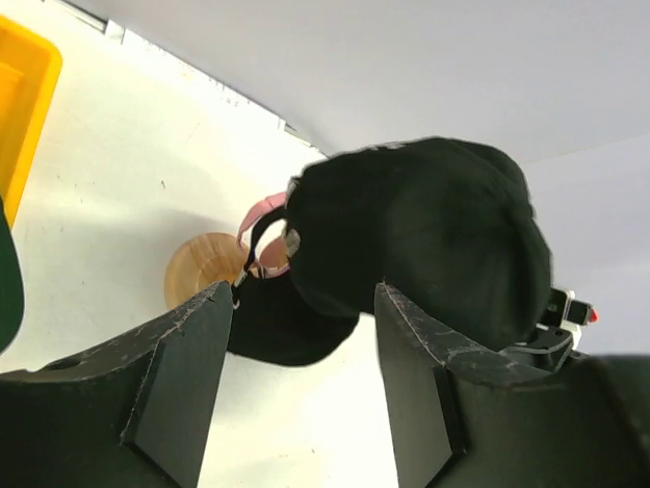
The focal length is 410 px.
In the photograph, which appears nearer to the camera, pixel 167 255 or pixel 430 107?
pixel 167 255

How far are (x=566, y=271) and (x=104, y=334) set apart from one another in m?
0.796

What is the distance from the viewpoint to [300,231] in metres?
0.262

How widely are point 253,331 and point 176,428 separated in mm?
334

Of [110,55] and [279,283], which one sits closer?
[279,283]

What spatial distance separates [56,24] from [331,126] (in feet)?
1.475

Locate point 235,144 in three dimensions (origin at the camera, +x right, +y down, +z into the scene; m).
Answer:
(-0.143, -0.160, 0.652)

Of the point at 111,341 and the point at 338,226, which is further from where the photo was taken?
the point at 338,226

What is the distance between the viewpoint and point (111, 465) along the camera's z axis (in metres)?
0.069

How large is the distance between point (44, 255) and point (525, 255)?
0.458 metres

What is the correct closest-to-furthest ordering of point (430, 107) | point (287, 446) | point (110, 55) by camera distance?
point (110, 55), point (287, 446), point (430, 107)

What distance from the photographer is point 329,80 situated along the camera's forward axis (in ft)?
2.118

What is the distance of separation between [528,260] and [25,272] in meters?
0.462

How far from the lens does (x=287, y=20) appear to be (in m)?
0.527

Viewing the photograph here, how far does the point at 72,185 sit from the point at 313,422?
0.517m

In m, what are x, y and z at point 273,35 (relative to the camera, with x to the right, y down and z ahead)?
(-0.071, -0.284, 0.555)

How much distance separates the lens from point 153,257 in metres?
0.520

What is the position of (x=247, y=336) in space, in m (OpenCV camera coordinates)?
(-0.081, 0.097, 0.424)

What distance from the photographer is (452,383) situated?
2.56 inches

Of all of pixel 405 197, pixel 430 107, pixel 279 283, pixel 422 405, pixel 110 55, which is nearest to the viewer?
pixel 422 405

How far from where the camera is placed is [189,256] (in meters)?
0.537

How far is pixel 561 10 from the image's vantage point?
50.6 centimetres

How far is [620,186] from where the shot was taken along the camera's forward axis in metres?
0.767
